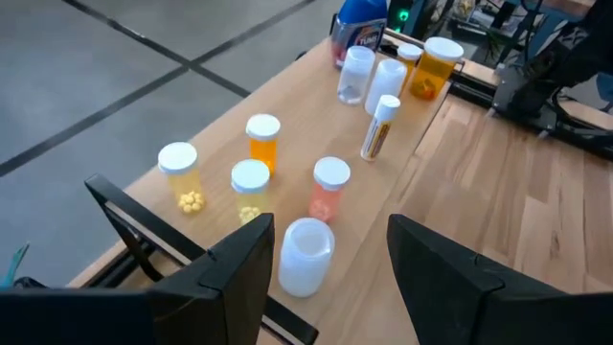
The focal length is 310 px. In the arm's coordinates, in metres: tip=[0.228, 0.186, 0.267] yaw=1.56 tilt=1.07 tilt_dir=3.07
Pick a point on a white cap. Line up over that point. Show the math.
White cap: pixel (177, 156)
Going straight down, the gripper lands at: (307, 318)
Gap right in the picture ≈ -0.095 m
Gap up in the picture ≈ 0.096 m
Picture right, in the arm's axes = (cos(yaw), sin(yaw)) = (cos(1.56), sin(1.56)) = (0.011, 1.000)
Picture up, in the arm's axes = (-sin(yaw), cos(yaw)) = (-1.000, 0.011)
Move = gap right × picture right + gap up × picture up = -0.095 × (0.011, 1.000) + 0.096 × (-1.000, 0.011) = (-0.097, -0.094) m
Target = tip + move = (0.228, 0.186) + (-0.097, -0.094) = (0.131, 0.092) m
Length of the move = √((-0.097)² + (-0.094)²) = 0.135 m
Lined up already (within 0.02 m)? 0.135 ≥ 0.02, so no
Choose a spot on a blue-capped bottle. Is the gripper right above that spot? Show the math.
Blue-capped bottle: pixel (358, 29)
Going straight down, the gripper lands at: (307, 318)
Gap right in the picture ≈ 0.059 m
Gap up in the picture ≈ 0.328 m
Picture right, in the arm's axes = (cos(yaw), sin(yaw)) = (cos(1.56), sin(1.56)) = (0.011, 1.000)
Picture up, in the arm's axes = (-sin(yaw), cos(yaw)) = (-1.000, 0.011)
Move = gap right × picture right + gap up × picture up = 0.059 × (0.011, 1.000) + 0.328 × (-1.000, 0.011) = (-0.327, 0.063) m
Target = tip + move = (0.228, 0.186) + (-0.327, 0.063) = (-0.099, 0.249) m
Length of the move = √((-0.327)² + 0.063²) = 0.333 m
Lined up (within 0.02 m)? 0.333 ≥ 0.02, so no
